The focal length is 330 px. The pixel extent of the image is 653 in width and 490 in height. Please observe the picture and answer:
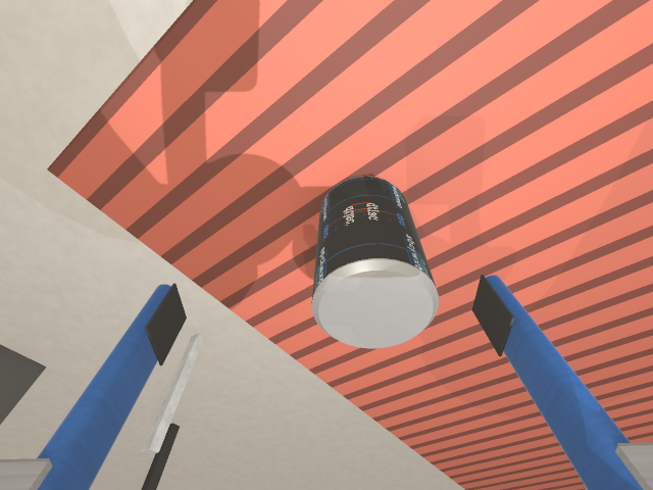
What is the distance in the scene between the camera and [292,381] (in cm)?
208.9

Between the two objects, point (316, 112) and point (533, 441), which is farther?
point (533, 441)

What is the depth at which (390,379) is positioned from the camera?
1.392 ft

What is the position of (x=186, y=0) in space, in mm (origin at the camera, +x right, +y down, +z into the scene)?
(-401, -698, 939)

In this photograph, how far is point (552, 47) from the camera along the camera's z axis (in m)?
0.20

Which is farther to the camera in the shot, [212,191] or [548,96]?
[212,191]

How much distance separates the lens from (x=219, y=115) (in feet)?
0.77

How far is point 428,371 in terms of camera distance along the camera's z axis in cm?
41.1

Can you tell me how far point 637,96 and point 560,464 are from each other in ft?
2.03

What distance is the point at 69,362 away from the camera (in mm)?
2037

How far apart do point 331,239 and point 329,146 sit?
0.263 feet

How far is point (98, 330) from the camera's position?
1.84 m

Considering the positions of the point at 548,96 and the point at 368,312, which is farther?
the point at 548,96

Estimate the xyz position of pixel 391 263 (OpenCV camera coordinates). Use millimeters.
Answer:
(34, 10, 172)

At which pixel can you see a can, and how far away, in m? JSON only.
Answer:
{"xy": [370, 266], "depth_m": 0.172}

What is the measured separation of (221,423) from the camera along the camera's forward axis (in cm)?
245.0

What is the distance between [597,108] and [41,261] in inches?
79.83

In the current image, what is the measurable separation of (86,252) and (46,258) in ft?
0.69
